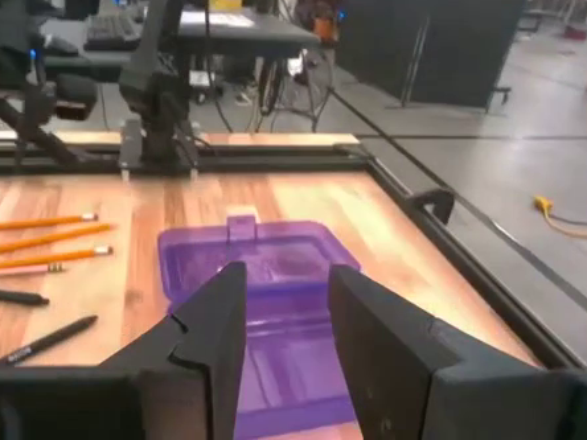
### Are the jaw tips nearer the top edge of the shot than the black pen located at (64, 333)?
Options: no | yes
yes

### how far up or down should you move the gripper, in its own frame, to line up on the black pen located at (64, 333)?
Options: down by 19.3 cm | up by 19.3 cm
down by 19.3 cm

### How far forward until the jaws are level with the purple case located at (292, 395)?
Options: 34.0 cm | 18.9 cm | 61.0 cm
18.9 cm

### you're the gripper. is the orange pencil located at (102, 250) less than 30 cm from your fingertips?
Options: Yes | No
No

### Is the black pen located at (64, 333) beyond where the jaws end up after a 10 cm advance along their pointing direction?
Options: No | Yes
Yes

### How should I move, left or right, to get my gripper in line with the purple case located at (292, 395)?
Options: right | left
right

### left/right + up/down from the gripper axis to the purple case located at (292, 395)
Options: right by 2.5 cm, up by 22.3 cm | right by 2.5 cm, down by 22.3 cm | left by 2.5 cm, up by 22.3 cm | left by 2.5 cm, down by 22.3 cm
right by 2.5 cm, down by 22.3 cm

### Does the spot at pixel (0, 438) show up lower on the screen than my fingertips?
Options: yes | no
yes

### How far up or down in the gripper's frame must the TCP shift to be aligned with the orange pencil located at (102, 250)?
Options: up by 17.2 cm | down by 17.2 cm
down by 17.2 cm

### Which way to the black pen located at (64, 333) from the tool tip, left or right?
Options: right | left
left

